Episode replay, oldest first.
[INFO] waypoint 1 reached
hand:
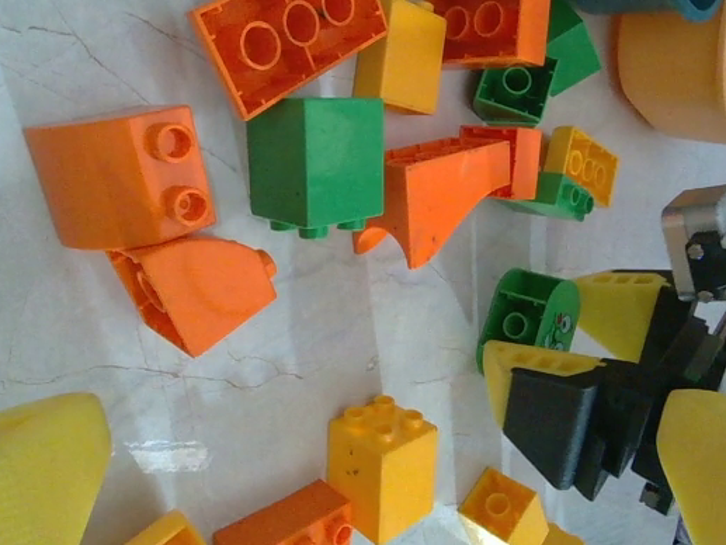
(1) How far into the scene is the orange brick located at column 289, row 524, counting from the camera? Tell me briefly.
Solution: Approximately 19.8 centimeters.
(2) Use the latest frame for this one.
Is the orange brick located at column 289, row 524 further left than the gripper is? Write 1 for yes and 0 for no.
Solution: 1
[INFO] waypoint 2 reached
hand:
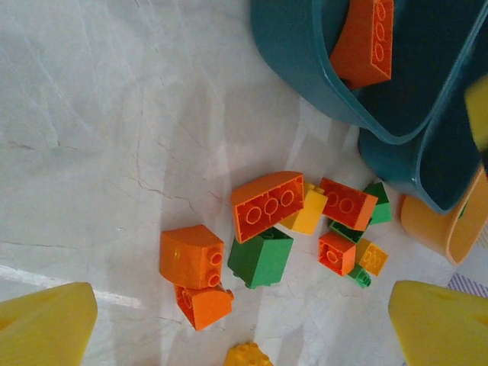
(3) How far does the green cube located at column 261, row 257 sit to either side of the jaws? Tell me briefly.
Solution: Roughly 1.5 centimeters to the right.
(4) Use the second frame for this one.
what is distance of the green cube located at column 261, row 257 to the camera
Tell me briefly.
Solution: It's roughly 21.5 centimeters from the lens.
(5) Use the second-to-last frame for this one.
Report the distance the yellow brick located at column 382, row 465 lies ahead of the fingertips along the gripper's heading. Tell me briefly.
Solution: About 7.2 centimeters, forward only.
